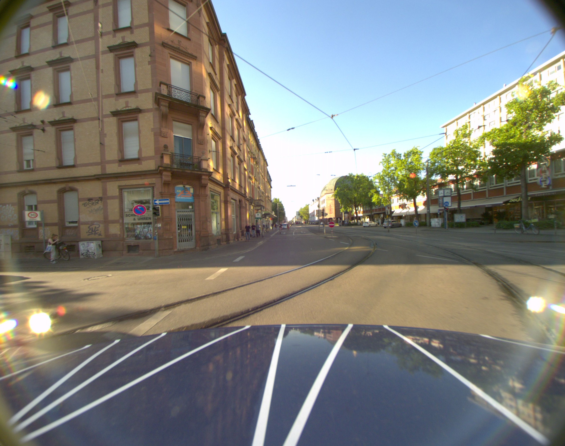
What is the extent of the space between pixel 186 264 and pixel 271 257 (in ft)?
13.7

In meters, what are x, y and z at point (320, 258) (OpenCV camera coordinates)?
(1.81, 1.61, 9.69)

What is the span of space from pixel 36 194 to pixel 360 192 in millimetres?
68990

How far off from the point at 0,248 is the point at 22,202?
3.13 m

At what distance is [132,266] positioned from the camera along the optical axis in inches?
395

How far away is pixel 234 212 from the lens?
18.8 metres

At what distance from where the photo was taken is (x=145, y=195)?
1201 centimetres

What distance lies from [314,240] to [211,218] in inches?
411

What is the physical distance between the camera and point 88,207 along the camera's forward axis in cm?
1207

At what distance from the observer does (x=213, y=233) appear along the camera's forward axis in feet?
47.4

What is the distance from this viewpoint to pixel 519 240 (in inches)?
537

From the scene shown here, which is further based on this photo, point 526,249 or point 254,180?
point 254,180

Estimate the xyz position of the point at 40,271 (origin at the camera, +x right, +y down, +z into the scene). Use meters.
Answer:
(-12.51, 2.36, 10.21)

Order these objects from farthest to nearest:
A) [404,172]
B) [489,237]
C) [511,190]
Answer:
1. [404,172]
2. [511,190]
3. [489,237]

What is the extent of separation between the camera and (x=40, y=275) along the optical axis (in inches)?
355

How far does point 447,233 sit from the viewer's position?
75.7 ft

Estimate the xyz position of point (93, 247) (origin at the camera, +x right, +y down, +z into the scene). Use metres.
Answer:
(-11.05, 1.26, 11.51)

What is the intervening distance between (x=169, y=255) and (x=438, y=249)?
14992 millimetres

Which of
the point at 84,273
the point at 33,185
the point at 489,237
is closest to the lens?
the point at 84,273

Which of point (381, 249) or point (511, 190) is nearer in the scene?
point (381, 249)

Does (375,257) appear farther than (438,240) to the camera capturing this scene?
No

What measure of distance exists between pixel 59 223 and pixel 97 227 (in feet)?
9.52

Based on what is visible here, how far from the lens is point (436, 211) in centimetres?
3691
